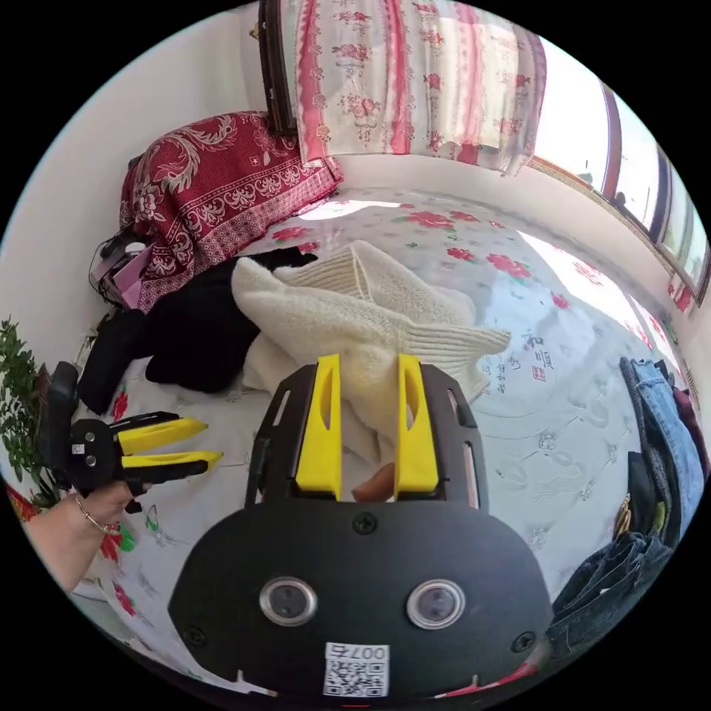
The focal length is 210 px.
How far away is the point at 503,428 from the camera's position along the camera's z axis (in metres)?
0.23

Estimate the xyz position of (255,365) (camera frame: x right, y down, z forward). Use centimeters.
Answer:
(-12.7, 0.2, 24.2)

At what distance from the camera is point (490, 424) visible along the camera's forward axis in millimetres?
234

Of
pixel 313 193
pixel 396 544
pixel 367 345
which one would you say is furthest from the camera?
pixel 313 193

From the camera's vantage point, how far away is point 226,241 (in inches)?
21.46

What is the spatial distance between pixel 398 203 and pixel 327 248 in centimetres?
57.2

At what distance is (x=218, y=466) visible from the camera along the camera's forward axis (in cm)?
22.0

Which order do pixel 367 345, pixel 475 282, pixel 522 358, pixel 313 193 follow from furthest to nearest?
pixel 313 193 → pixel 475 282 → pixel 522 358 → pixel 367 345

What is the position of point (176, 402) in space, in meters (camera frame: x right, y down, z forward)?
(-0.318, 0.068, 0.280)

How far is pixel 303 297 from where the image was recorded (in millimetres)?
182

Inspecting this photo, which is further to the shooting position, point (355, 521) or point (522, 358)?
point (522, 358)

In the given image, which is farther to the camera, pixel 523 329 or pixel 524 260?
pixel 524 260

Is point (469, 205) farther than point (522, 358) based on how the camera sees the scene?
Yes

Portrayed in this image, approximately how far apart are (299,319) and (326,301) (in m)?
0.03

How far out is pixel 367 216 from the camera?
69.0cm

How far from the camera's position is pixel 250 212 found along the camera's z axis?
0.58 metres

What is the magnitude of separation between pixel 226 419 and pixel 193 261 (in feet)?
1.86

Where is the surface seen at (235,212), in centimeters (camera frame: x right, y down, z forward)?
(-42.0, -52.4, 53.5)

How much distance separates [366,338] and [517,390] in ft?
0.85

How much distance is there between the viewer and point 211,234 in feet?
1.60

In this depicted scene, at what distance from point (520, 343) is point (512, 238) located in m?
0.63

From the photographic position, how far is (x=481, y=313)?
1.170ft

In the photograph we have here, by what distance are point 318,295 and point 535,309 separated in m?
0.48
